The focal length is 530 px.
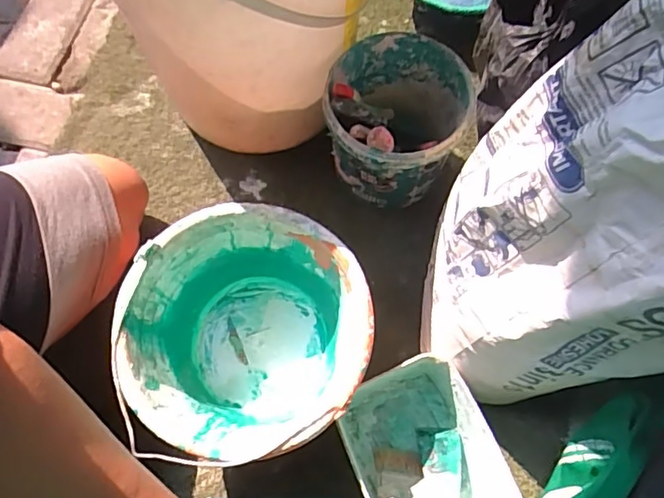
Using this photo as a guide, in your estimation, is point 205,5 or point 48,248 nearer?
point 205,5

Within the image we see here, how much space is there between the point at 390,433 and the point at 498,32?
463 millimetres

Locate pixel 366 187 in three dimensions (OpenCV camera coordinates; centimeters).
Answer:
(4.2, -7.6, 65.9)

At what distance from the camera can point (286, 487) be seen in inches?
23.59

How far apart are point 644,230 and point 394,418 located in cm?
37.8

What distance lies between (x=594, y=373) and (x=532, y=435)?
0.192m

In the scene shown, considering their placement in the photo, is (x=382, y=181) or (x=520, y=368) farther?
(x=382, y=181)

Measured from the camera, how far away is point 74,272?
1.689ft

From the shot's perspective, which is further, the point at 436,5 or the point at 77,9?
the point at 77,9

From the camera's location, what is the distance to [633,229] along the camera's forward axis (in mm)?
339

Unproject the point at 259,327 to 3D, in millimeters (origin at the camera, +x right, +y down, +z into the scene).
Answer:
(-89, 96, 652)

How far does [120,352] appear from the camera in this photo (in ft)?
1.639

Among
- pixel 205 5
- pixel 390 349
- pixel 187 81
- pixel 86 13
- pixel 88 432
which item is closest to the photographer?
pixel 88 432

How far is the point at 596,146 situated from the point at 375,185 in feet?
1.099

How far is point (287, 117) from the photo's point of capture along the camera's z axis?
0.657m

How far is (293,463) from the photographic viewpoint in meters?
0.618

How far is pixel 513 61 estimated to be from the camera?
1.748ft

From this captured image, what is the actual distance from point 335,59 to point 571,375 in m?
0.413

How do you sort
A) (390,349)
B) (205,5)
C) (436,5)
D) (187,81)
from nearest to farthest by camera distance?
(205,5)
(187,81)
(390,349)
(436,5)

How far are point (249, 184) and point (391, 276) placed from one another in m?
0.229

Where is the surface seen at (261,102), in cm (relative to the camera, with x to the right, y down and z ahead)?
(-8.5, -17.7, 63.7)

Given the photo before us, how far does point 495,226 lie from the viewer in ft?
1.423

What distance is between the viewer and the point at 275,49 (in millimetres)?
545
